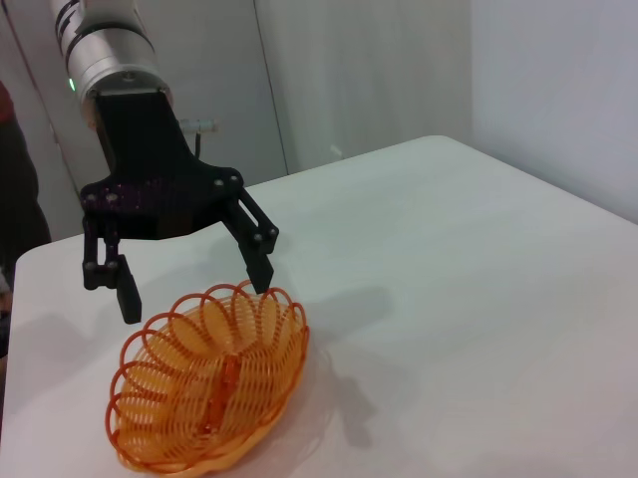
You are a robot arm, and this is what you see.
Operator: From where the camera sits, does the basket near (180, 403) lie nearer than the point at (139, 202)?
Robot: No
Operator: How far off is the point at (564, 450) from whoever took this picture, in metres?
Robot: About 0.399m
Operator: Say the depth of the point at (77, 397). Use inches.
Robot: About 19.6in
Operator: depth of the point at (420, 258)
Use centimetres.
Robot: About 62.0cm
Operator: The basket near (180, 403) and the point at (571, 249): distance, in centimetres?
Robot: About 40.1cm
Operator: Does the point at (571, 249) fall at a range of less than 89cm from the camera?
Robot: Yes
